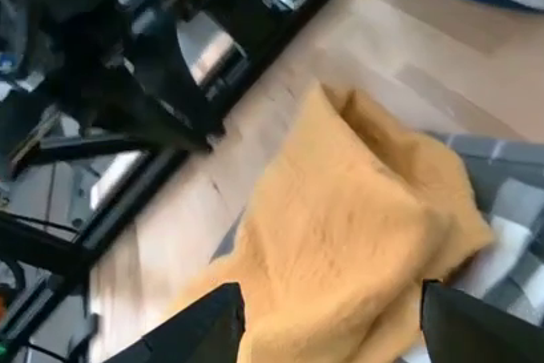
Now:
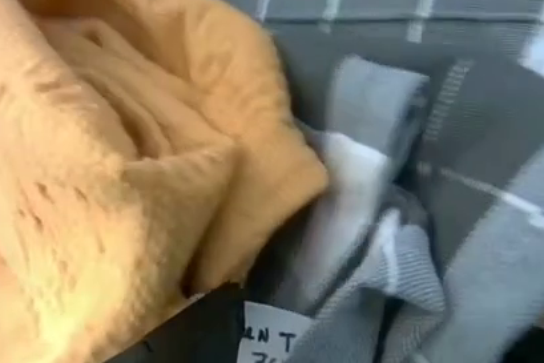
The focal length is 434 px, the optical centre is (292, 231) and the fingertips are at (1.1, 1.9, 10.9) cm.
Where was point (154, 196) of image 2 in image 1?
[431, 223]
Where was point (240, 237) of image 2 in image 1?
[449, 257]
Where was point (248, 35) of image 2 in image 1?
[454, 159]
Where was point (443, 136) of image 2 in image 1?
out of view
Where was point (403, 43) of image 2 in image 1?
[541, 176]
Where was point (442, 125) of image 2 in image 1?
out of view
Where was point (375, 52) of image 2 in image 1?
[525, 178]
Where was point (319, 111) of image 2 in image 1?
[488, 204]
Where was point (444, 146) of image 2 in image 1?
out of view
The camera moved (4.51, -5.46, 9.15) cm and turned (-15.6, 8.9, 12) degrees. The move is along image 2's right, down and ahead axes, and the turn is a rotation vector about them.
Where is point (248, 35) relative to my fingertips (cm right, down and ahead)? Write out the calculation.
In image 1: (454, 159)
Lens distortion: small
Corrected for the turn = (454, 159) rotated by (15.6, -8.9, -12) degrees = (361, 7)
Shift in x = 361 − 248 = 113 px
Pixels from centre = 361 − 292 = 69 px
Depth = (focal length × move right − pixels from centre × move ahead) / shift = (434 × 4.51 − 69 × 9.15) / 113 = (1957.34 − 631.35) / 113 = 1325.99 / 113 = 11.7 cm
Right of the camera = (x − centre x) × depth / focal length = (248 − 292) × 11.7 / 434 = -1.2 cm
Down from the camera = (y − centre y) × depth / focal length = (35 − 231) × 11.7 / 434 = -5.3 cm
Offset = (right, down, depth) − fingertips = (-1.2, -5.3, 11.7) − (1.1, 1.9, 10.9) = (-2.3, -7.2, 0.8) cm
Is that point where the fingertips would close? no
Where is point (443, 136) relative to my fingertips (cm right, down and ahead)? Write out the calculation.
In image 1: out of view, so can't triangulate
Estimated depth ≈ 10.4 cm
Right of the camera = (x − centre x) × depth / focal length = (443 − 292) × 10.4 / 434 = 3.6 cm
Down from the camera = (y − centre y) × depth / focal length = (136 − 231) × 10.4 / 434 = -2.3 cm
Offset = (right, down, depth) − fingertips = (3.6, -2.3, 10.4) − (1.1, 1.9, 10.9) = (2.5, -4.2, -0.5) cm
Is that point where the fingertips would close? no
